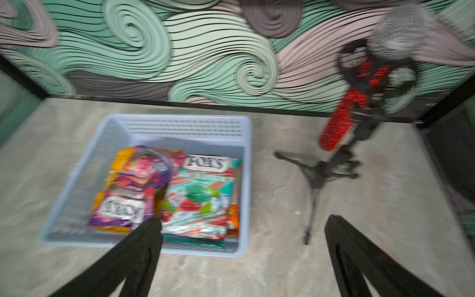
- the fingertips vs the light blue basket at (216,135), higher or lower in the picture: lower
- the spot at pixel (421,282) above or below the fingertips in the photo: below
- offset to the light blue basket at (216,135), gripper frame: 0.063 metres left, then 0.082 metres down, then 0.342 metres forward
